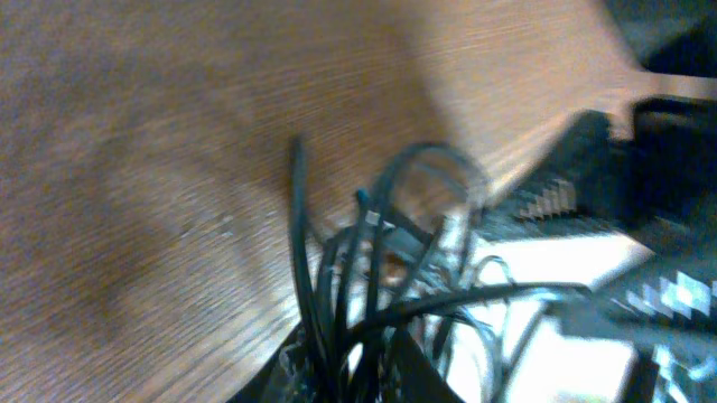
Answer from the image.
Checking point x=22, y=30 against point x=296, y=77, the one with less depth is point x=22, y=30.
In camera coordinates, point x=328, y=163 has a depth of 6.0 in.
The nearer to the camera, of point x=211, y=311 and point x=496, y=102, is point x=211, y=311.
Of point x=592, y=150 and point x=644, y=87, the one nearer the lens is point x=592, y=150.
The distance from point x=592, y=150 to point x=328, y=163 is 4.8 in.
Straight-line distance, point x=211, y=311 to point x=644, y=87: 26.3 in.
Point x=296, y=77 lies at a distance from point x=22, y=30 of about 3.1 in.
